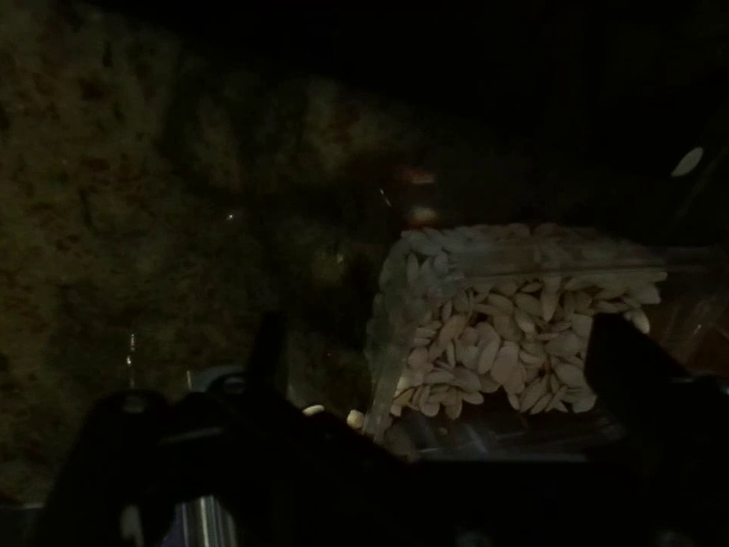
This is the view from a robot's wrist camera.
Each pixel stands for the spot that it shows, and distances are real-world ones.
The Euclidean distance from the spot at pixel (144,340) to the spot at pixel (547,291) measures 20.8 cm.
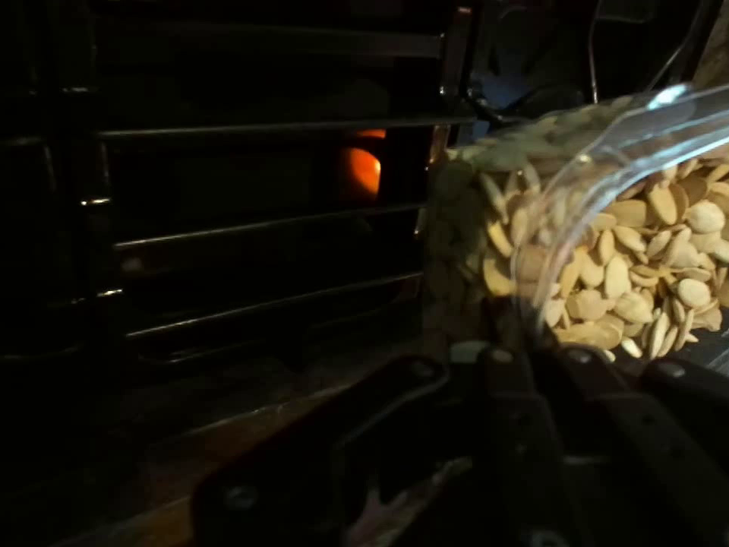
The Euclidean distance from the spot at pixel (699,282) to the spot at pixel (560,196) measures 10.9 cm.
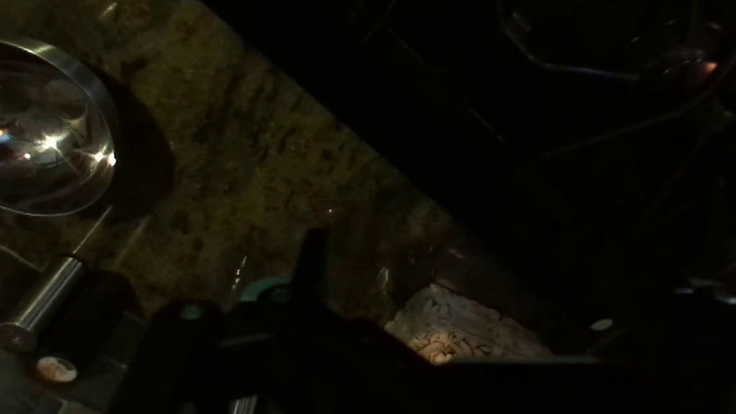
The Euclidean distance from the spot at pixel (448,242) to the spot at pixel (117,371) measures 32.3 cm.
